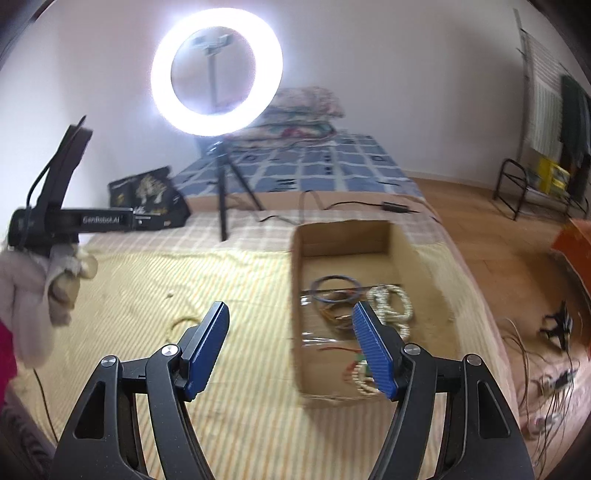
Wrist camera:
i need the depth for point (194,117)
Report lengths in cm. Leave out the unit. 36.5
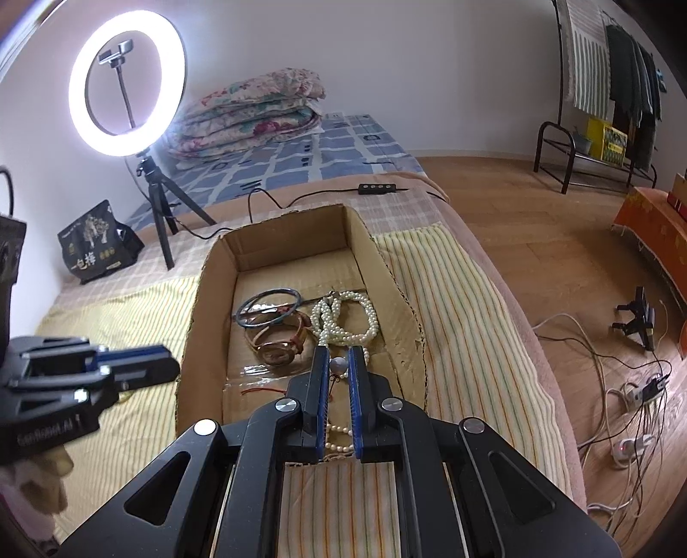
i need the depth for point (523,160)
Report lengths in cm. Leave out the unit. 140.5
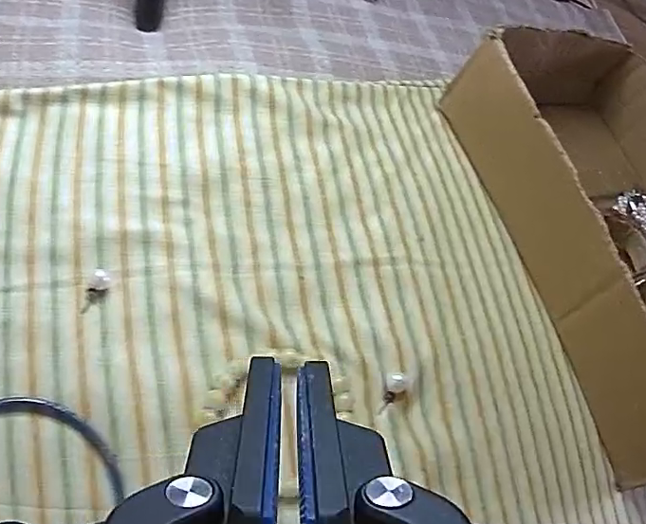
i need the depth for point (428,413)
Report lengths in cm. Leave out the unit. 24.1
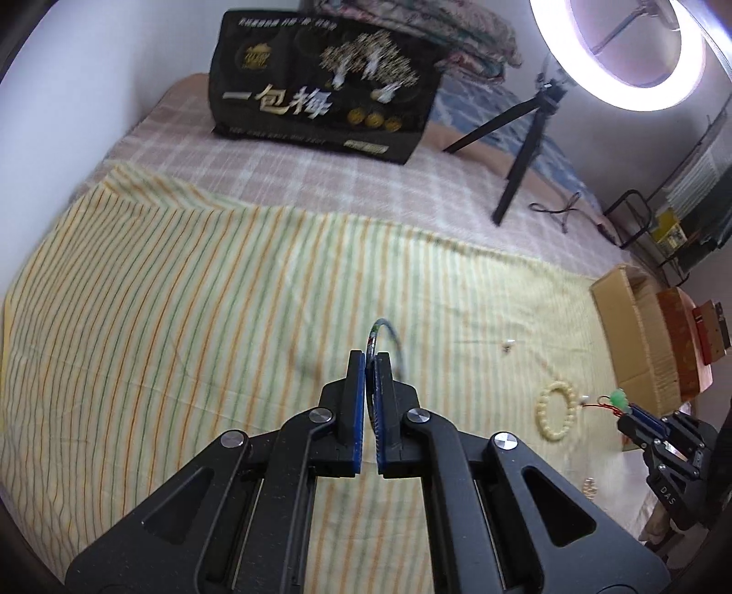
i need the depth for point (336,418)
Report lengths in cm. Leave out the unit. 7.3
